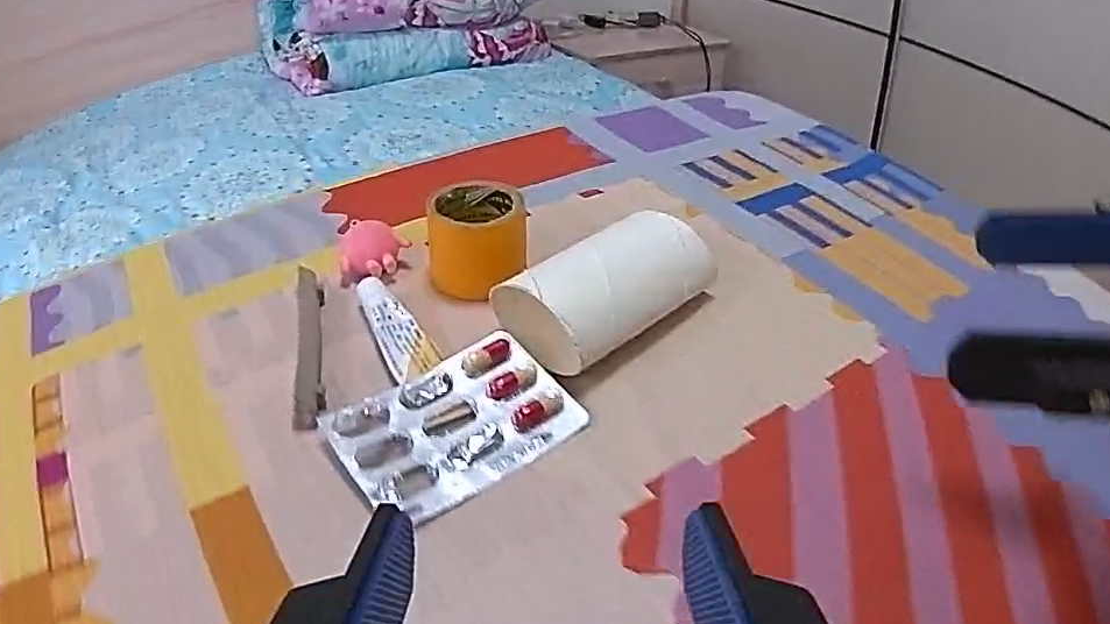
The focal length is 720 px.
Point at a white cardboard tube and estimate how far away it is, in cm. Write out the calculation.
Position in the image: (605, 305)
Edges: (580, 242), (633, 338)
Apparent size = sqrt((633 - 580)**2 + (338 - 242)**2) = 110 px
True size ~ 4.8 cm
Distance = focal length * true size / apparent size = 720 * 4.8 / 110 = 31.4 cm
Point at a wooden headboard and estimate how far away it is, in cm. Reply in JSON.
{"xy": [63, 41], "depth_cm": 134.8}
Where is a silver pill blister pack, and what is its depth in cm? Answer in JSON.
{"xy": [454, 437], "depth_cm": 26.8}
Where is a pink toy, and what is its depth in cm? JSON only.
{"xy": [372, 248], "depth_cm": 34.4}
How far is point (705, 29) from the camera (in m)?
2.226
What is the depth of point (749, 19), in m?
2.055
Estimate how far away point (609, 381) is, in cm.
30.0
